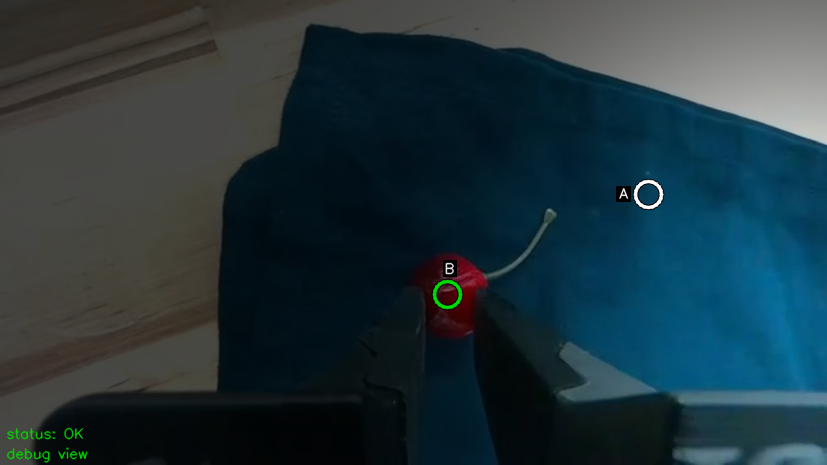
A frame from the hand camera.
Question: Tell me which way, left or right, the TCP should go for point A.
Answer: right

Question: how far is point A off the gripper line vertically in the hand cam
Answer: up 2.4 cm

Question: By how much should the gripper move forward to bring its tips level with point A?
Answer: 2.8 cm

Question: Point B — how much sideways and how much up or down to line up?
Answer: left 0.2 cm, up 0.4 cm

